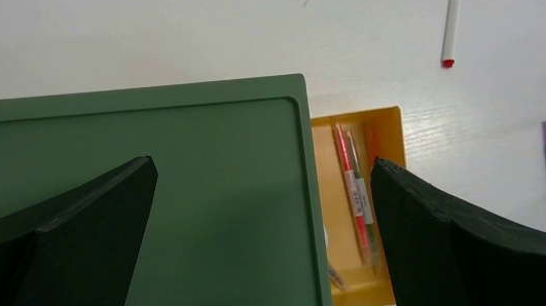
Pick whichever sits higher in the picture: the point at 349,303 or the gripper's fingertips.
In the picture, the gripper's fingertips appear higher than the point at 349,303.
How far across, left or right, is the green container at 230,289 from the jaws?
It's 0.017 m to the left.
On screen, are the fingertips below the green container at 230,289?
No.
